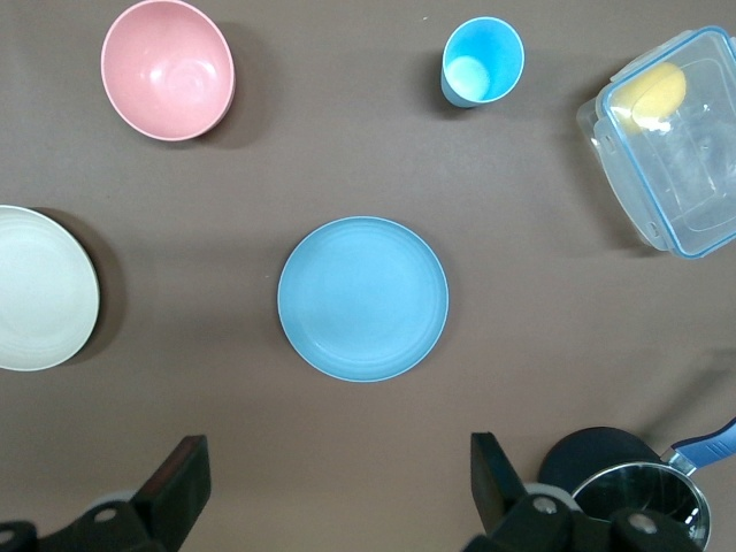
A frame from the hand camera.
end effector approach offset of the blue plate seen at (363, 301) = 37.6 cm.
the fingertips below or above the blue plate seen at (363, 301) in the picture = Below.
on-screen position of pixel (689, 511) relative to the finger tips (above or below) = Below.
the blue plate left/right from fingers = Right 0.6 cm.
